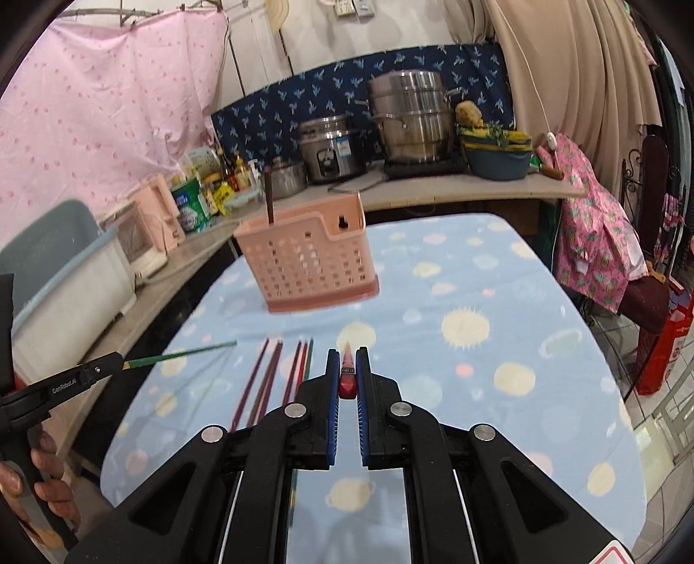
the spot at pixel (528, 362) depth (m):
0.24
the spot at pixel (164, 372) vs the spot at pixel (446, 220) nearer camera:
spot at pixel (164, 372)
depth reading for the spot at pixel (148, 232) (m):
0.64
front-most of the spot at pixel (330, 241), the spot at pixel (573, 289):
spot at pixel (330, 241)
Euclidean distance the spot at pixel (446, 220) to the spot at pixel (272, 280) (m):
0.41
sensor-to-spot at pixel (272, 280) distance (m):
0.40
